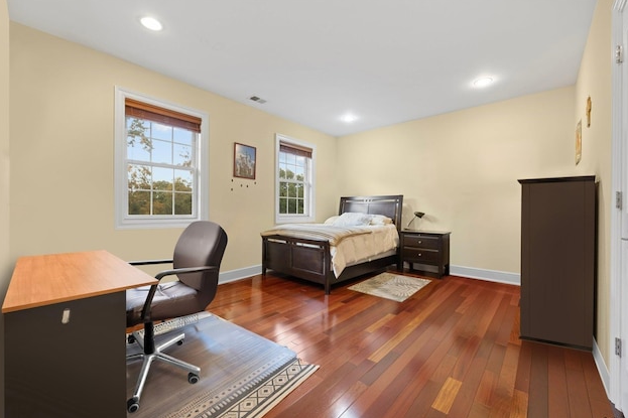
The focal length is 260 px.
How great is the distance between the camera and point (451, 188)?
13.9 feet

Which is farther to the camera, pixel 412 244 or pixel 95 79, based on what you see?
pixel 412 244

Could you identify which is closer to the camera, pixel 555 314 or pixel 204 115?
pixel 555 314

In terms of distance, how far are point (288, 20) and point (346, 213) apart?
11.6ft

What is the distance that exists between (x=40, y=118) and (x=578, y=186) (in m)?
4.60

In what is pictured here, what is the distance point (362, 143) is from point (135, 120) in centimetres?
390

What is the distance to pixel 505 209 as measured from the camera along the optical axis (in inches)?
147

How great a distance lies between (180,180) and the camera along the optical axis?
3483 millimetres

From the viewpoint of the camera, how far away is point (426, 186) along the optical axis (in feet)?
14.8

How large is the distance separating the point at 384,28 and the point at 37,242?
3704 mm

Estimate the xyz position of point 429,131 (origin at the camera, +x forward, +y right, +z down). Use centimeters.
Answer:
(448, 203, -135)

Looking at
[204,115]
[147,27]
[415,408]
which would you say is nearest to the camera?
[415,408]

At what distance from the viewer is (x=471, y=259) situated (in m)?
4.03

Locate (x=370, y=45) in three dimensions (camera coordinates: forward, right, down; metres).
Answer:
(2.54, 0.56, -1.61)

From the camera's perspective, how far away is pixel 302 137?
5.03 m

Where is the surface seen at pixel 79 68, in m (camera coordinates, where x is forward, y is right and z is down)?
(2.60, -2.34, -1.40)

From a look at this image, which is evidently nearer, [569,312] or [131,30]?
[569,312]

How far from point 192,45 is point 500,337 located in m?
3.92

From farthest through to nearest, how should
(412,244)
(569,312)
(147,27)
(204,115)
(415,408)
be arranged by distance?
(412,244)
(204,115)
(147,27)
(569,312)
(415,408)

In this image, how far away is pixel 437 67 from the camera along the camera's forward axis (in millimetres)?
2921

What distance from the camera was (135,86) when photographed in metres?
2.97

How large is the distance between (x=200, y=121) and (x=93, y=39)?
1.26 m

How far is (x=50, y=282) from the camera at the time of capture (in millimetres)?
1170
